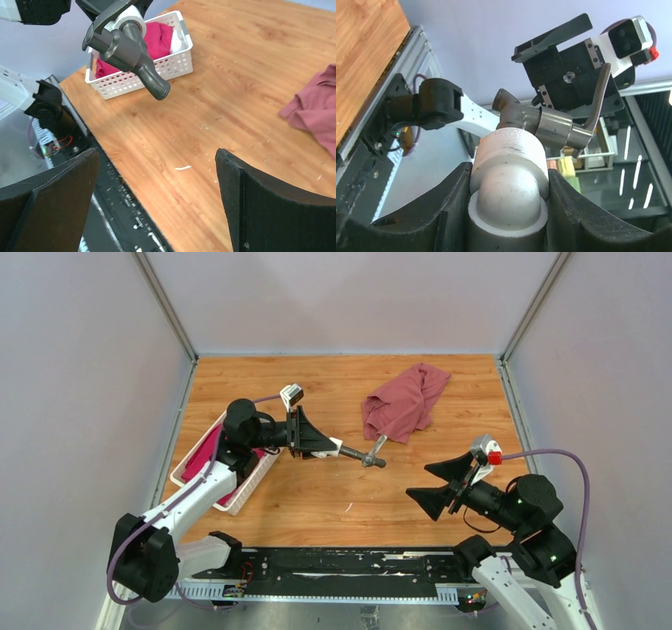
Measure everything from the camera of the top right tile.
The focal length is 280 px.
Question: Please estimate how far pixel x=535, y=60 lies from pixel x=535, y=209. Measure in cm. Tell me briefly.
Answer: Approximately 29.6 cm.

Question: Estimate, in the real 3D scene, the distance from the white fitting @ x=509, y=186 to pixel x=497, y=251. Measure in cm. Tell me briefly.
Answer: I'd say 2.4 cm.

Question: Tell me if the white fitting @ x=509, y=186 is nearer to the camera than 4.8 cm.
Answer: no

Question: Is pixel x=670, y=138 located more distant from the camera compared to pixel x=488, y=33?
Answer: yes

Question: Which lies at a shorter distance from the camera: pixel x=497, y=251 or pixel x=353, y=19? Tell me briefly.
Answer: Going with pixel x=497, y=251.

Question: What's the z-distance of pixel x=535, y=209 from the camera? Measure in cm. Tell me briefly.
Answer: 10.6 cm, roughly.

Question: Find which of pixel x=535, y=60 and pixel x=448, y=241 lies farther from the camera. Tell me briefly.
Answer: Pixel x=535, y=60 is further away.

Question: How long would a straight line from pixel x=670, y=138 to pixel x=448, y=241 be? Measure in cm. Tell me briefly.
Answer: It comes to 473.8 cm.

